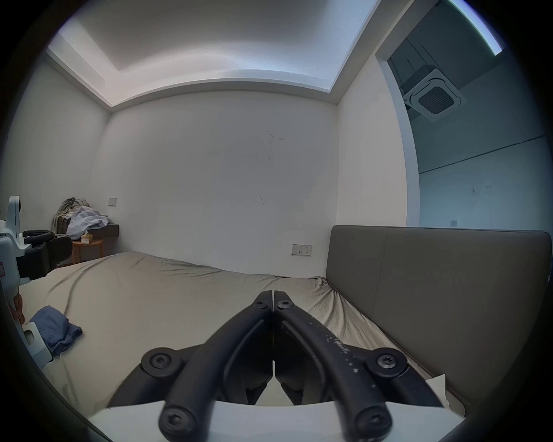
**For point (x=135, y=190) and point (x=382, y=331), which is farther from the camera?**
point (x=135, y=190)

**how far away is point (x=195, y=226) from the camera in this shot
[m] Number only.**
1.35

**farther from camera: point (x=207, y=196) or point (x=387, y=228)?**
point (x=207, y=196)

